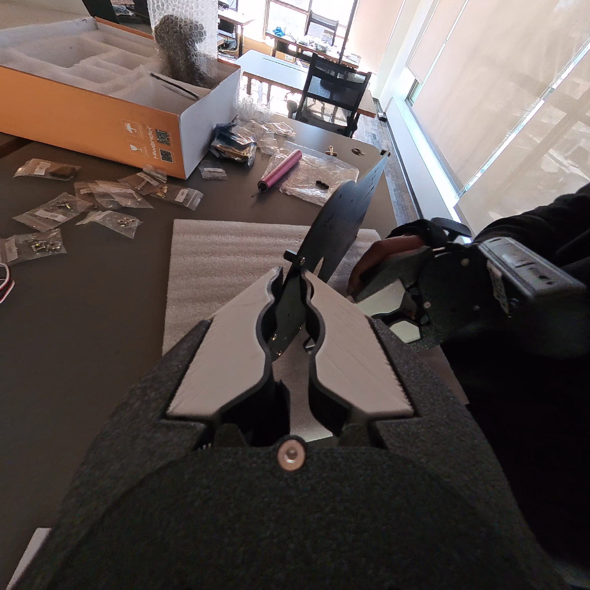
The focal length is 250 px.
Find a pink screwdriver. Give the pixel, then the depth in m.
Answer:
(281,169), 0.438 m

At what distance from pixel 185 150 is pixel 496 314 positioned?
42.3cm

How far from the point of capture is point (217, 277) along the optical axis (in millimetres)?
287

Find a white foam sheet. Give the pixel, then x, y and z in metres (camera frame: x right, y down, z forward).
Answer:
(223, 255), at (-0.089, -0.049, 0.310)

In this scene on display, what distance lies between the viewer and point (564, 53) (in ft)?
5.170

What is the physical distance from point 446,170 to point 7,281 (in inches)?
134.04

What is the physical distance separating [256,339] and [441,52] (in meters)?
4.729

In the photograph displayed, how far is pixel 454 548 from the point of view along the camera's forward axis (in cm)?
4.0

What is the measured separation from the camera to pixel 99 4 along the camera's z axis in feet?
4.770

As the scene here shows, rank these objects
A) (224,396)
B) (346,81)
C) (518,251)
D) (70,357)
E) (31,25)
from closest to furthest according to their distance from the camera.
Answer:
(224,396) < (518,251) < (70,357) < (31,25) < (346,81)

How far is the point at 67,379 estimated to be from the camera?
0.648 ft

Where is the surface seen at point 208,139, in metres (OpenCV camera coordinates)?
(-0.151, -0.271, 0.431)

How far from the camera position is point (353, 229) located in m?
0.248

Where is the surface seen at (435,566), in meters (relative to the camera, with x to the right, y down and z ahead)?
(0.022, 0.042, 0.038)

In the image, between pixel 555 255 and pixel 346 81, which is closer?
pixel 555 255

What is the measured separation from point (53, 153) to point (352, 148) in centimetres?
58.0

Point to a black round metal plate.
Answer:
[344, 220]

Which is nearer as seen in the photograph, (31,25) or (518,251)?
(518,251)

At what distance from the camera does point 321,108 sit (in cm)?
217.6

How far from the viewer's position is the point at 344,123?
218.6cm

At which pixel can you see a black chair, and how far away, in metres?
(332,92), 1.927 metres
